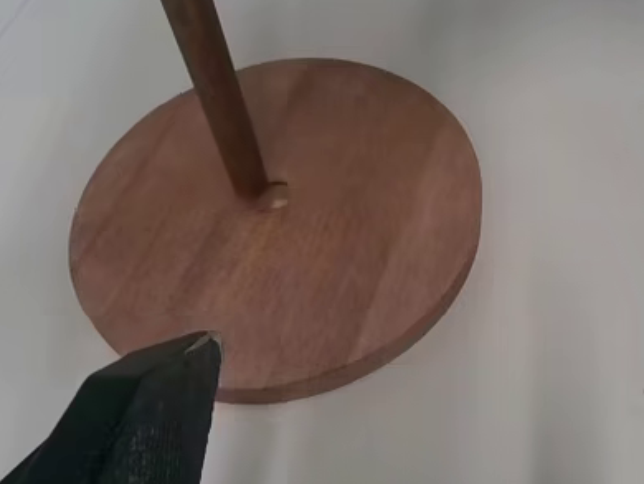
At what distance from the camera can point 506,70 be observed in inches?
10.20

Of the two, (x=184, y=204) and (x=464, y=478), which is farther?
(x=184, y=204)

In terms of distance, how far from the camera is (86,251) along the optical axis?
0.748 ft

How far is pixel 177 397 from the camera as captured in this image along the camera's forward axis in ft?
0.283

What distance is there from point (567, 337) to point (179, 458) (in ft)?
0.446

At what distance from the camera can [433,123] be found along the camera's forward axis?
234 millimetres

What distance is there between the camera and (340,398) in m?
0.188

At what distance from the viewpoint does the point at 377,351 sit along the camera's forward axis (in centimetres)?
18.5

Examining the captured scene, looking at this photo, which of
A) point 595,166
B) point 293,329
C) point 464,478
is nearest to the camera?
point 464,478

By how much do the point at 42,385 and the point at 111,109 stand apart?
0.126 meters

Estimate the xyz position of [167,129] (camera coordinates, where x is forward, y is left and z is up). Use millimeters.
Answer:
(258, 58, 42)

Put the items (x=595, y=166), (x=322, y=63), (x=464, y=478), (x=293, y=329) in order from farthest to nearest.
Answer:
(x=322, y=63), (x=595, y=166), (x=293, y=329), (x=464, y=478)

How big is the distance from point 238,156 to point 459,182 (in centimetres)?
7.2

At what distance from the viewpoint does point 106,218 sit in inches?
9.27

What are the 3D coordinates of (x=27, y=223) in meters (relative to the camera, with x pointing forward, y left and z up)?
(0.256, 0.109, 0.006)

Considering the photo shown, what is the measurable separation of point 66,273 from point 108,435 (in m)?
0.181

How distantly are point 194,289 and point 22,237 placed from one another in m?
0.084

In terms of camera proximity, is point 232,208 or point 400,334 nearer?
point 400,334

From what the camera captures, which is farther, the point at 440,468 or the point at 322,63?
the point at 322,63

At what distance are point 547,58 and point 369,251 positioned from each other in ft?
0.395

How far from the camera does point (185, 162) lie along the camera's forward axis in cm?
24.4

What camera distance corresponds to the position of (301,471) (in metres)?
0.177

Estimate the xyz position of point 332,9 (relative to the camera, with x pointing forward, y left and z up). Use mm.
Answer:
(303, -6, 105)
